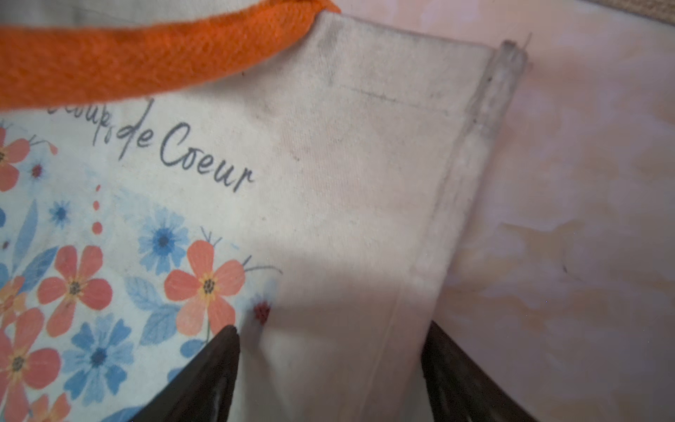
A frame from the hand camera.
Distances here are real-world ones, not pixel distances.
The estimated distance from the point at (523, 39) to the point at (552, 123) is 3.9 centimetres.
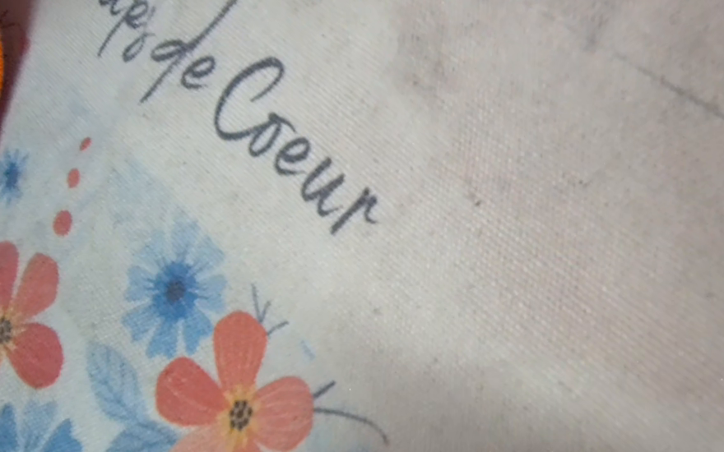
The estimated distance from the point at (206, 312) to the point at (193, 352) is 0.9 centimetres.
